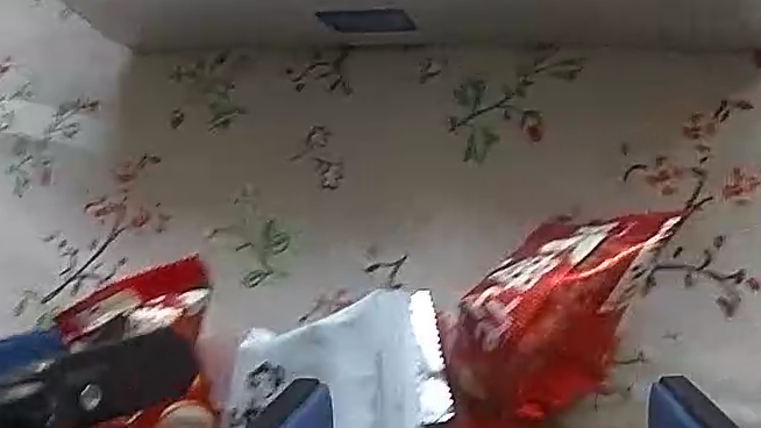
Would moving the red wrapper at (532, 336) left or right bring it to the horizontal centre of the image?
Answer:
Left
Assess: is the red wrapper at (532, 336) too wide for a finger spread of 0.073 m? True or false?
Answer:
False
